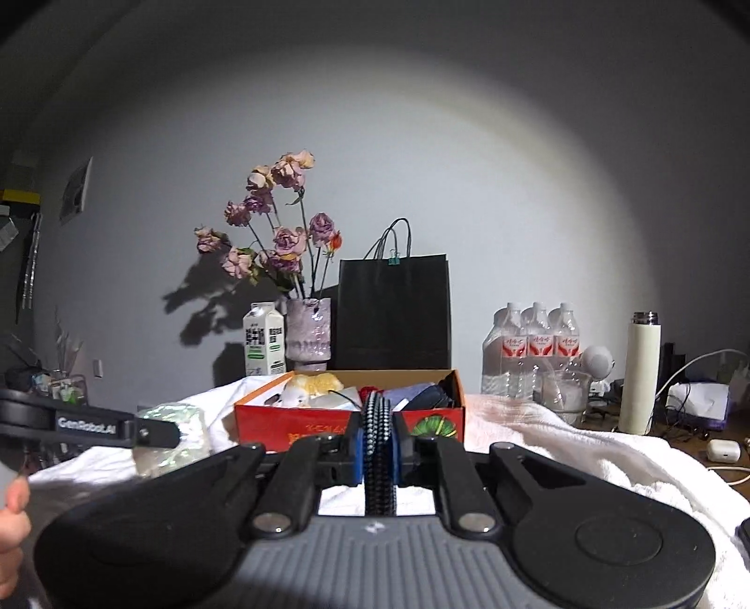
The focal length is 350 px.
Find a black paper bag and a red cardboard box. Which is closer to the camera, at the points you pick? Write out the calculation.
Black paper bag: at (394, 305), depth ≈ 74.7 cm
Red cardboard box: at (272, 426), depth ≈ 46.1 cm
Comparison: 46.1 < 74.7
Closer to the camera: red cardboard box
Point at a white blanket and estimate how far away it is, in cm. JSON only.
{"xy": [644, 466], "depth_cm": 25.8}
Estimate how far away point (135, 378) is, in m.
1.20
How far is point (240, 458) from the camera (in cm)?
7.9
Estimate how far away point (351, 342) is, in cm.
77.5
